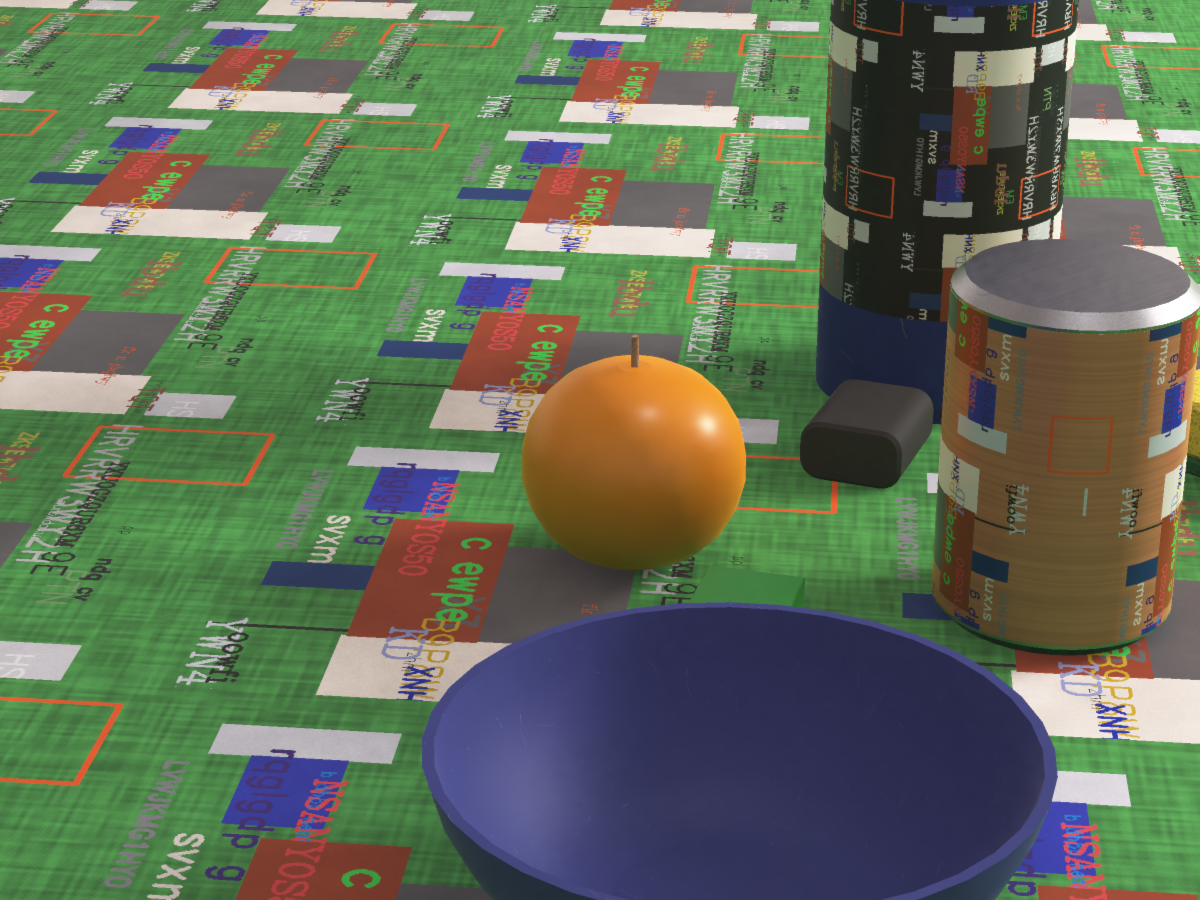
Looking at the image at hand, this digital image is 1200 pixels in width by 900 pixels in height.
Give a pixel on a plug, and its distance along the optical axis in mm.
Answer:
[866, 433], 884 mm

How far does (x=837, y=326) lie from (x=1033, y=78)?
0.387ft

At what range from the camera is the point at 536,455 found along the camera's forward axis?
810 millimetres

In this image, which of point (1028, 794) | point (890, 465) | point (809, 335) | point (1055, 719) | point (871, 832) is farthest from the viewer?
point (809, 335)

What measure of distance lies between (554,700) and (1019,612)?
0.545 ft

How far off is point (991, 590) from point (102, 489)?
0.311 meters

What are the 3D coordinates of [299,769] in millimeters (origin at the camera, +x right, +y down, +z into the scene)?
(-83, 88, 714)

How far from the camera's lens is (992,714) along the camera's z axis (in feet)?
2.152

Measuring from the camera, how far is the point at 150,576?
825mm

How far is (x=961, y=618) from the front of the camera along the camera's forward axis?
0.788 m

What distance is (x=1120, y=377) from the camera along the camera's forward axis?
2.427 ft

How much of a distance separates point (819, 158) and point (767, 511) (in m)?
0.415

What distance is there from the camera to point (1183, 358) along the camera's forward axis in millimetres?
751

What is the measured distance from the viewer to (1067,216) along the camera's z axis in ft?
3.844

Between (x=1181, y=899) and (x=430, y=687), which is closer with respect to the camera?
(x=1181, y=899)

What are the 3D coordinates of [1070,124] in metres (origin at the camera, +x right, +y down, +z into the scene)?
(0.239, -0.165, 1.310)

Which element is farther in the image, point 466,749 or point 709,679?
point 709,679

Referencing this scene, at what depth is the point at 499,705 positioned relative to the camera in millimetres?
667
